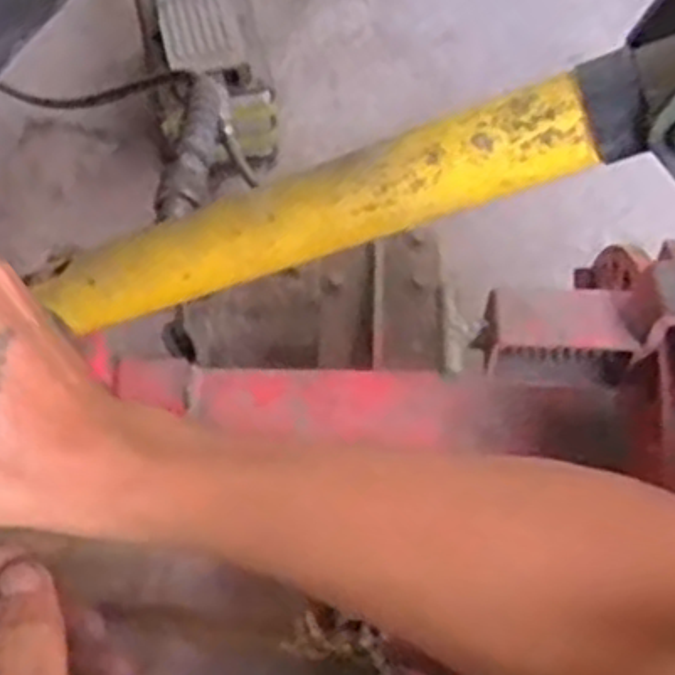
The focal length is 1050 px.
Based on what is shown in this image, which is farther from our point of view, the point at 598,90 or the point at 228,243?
the point at 228,243

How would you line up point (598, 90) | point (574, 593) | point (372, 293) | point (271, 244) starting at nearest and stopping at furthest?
1. point (574, 593)
2. point (598, 90)
3. point (271, 244)
4. point (372, 293)

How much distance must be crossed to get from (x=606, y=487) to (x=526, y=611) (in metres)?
0.06

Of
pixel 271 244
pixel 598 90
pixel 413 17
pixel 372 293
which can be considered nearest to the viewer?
pixel 598 90

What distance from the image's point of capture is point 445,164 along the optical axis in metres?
0.61

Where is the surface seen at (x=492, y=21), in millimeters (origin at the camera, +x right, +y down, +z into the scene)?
(207, -424, 1432)

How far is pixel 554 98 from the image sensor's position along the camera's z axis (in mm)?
584

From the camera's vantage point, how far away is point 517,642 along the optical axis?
374 mm

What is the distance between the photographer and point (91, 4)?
136.0 cm

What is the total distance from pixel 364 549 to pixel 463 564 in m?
0.04

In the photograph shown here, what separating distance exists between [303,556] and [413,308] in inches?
24.61

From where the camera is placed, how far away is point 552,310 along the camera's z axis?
28.80 inches

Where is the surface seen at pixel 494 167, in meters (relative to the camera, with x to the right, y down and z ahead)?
(0.088, -0.096, 0.602)

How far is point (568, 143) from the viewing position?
1.935ft

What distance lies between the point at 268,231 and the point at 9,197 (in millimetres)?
623

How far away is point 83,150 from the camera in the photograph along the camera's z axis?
1.25 meters

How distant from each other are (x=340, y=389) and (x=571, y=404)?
17.8 centimetres

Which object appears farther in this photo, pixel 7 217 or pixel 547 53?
pixel 547 53

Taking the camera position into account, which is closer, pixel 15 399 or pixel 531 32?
pixel 15 399

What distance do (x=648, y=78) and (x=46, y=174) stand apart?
2.672ft

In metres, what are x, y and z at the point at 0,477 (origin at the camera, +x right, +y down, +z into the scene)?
(-0.108, 0.045, 0.334)

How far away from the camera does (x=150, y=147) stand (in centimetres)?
122.3

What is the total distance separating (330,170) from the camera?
63.7 centimetres
